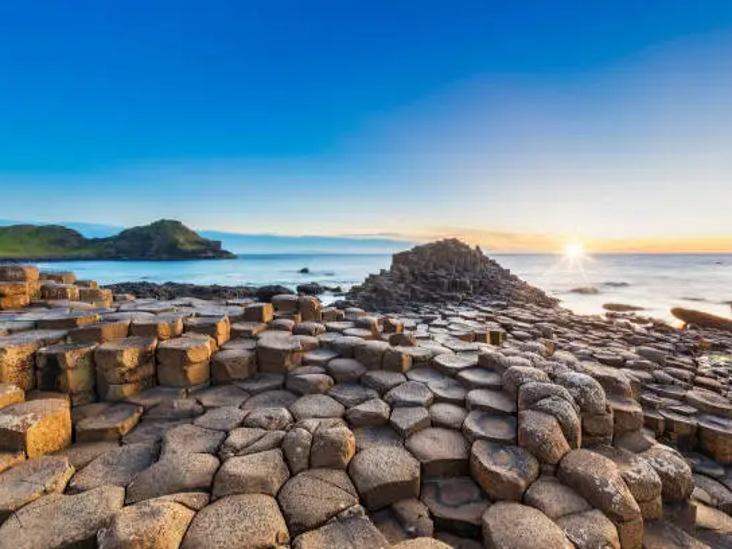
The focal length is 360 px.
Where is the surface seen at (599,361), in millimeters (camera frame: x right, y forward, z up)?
(4758, 7435, -1788)

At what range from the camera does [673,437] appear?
4.98 metres

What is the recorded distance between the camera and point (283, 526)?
84.9 inches

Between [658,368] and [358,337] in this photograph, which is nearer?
[358,337]

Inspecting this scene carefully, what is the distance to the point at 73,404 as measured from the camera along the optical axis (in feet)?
11.6

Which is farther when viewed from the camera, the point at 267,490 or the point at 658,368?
the point at 658,368

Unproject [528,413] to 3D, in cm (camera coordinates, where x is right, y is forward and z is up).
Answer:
(144, 323, -125)

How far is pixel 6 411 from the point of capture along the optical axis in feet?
9.16

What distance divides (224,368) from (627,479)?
13.1 ft

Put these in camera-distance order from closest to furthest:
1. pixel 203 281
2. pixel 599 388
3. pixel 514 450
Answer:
pixel 514 450 → pixel 599 388 → pixel 203 281

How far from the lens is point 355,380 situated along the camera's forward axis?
4285mm

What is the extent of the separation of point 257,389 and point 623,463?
141 inches

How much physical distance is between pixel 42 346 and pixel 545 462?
197 inches

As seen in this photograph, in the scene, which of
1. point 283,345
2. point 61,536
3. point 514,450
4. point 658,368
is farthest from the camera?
point 658,368

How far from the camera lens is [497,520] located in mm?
2409

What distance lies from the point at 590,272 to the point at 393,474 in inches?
2594

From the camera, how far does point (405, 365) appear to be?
4.48m

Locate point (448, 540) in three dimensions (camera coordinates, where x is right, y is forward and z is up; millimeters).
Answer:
(567, 2478, -1839)

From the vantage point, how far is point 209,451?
2.89 metres

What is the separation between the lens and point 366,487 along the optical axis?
258 centimetres

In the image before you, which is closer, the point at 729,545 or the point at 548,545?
the point at 548,545

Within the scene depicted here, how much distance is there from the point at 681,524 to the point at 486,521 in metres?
2.00

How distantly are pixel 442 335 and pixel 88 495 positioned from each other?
5.53 m
